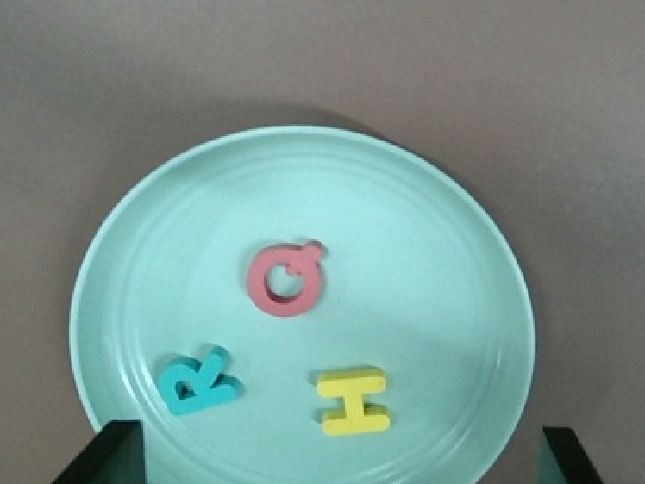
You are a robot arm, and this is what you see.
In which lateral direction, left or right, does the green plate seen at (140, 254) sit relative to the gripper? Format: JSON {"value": "left"}
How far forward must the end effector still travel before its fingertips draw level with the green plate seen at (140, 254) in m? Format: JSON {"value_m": 0.130}
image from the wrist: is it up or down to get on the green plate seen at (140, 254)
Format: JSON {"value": "up"}
